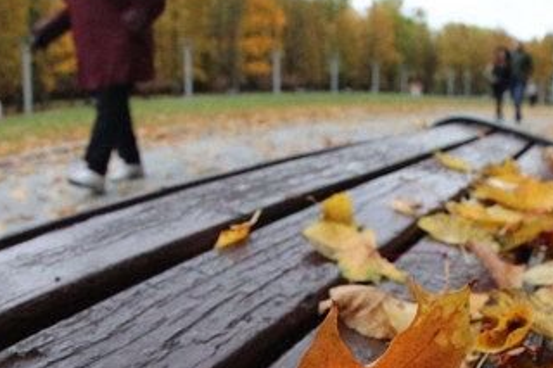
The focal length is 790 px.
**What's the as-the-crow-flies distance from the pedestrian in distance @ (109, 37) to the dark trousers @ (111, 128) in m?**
0.56

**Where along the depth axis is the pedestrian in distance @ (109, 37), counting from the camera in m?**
4.41

